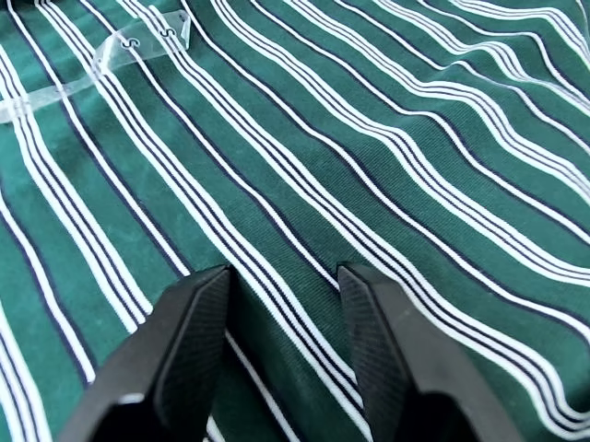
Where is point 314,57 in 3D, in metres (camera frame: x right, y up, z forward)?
(0.011, 0.093, 0.144)

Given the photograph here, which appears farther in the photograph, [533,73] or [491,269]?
[533,73]

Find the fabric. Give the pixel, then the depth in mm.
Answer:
(416, 138), 121 mm

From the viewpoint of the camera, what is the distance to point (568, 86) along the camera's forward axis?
0.130 m

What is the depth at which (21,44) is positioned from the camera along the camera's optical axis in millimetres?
146

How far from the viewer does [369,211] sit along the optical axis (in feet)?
0.350

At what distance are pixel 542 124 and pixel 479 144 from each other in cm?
3.6

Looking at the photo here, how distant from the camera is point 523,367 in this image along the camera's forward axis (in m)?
0.084

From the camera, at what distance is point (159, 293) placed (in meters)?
0.096

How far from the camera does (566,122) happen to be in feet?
0.410

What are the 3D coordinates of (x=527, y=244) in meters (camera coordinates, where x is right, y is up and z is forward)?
(0.084, -0.003, 0.100)

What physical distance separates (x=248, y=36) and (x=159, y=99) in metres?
0.061

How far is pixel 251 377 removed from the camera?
0.291 ft

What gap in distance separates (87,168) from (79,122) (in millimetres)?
26

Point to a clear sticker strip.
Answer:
(93, 65)

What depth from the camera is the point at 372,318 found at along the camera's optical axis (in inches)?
2.69

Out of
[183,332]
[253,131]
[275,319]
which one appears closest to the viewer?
[183,332]

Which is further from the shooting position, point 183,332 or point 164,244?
point 164,244

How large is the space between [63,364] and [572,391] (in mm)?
152
